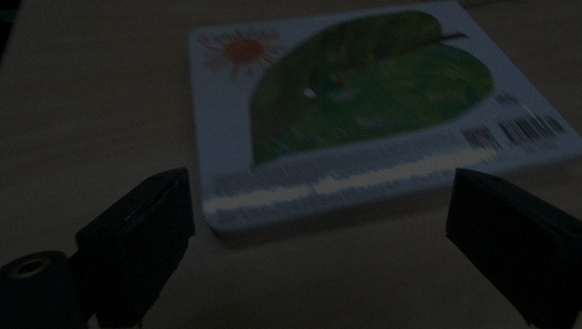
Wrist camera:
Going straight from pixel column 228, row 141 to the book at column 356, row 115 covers 6.4 cm.
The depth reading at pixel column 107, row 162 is 14.4 cm.
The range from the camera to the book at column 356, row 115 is 15.0 cm.
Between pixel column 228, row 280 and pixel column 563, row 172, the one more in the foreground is pixel column 228, row 280.
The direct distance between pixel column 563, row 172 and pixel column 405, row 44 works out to 10.7 cm.
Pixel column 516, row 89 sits 16.2 cm from the camera.
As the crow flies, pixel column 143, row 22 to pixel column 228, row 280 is 17.8 cm.
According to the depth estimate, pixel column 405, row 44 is 17.6 cm from the camera.
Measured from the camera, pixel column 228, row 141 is 14.0 cm away.
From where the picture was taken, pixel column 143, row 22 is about 19.8 cm away.
